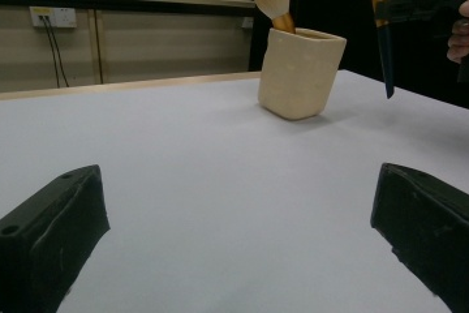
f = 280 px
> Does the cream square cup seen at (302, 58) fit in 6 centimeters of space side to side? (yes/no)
No.
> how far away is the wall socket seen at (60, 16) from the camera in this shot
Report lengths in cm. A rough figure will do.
123 centimeters.
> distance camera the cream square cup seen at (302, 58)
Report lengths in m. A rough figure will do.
0.35 meters.
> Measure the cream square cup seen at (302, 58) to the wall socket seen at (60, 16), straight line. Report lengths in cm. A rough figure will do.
127 centimeters.
